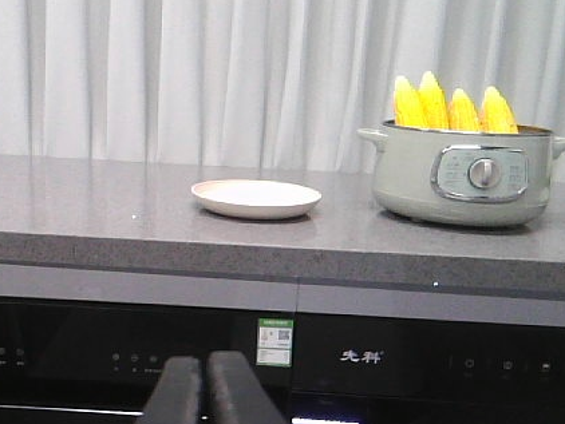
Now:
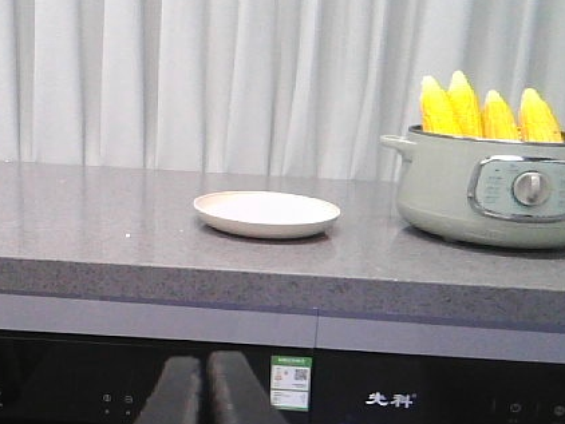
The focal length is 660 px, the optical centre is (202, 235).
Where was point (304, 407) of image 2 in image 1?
[287, 363]
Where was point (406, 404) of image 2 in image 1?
[375, 360]
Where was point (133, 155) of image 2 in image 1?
[136, 150]
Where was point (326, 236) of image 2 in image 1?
[308, 216]
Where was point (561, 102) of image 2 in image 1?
[529, 98]
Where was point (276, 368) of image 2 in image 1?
[262, 329]
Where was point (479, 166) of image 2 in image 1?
[441, 154]
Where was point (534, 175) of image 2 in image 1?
[487, 162]
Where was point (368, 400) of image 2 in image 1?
[342, 357]
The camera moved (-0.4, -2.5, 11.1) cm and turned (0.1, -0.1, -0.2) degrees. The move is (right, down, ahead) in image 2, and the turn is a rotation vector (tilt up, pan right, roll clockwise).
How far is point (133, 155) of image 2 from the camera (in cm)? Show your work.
Same point in image 1: (136, 150)
Lens distortion: small
Without the rotation = (136, 150) rotated by (-0.1, 0.1, 0.2) degrees = (137, 151)
Shift in x = 137 − 133 = 4 px, too small to triangulate
Estimated depth ≈ 136.7 cm
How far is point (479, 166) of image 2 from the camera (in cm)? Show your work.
Same point in image 1: (441, 154)
Lens distortion: small
Without the rotation = (441, 154) rotated by (-0.1, 0.1, 0.2) degrees = (443, 156)
Shift in x = 443 − 479 = -36 px
Pixels from centre = 443 − 202 = 241 px
Depth = (focal length × move right − pixels from centre × move ahead) / shift = (660 × (-0.4) − 241 × 11.1) / (-36) = (-264 − 2675.1) / (-36) = -2939.1 / (-36) = 81.6 cm
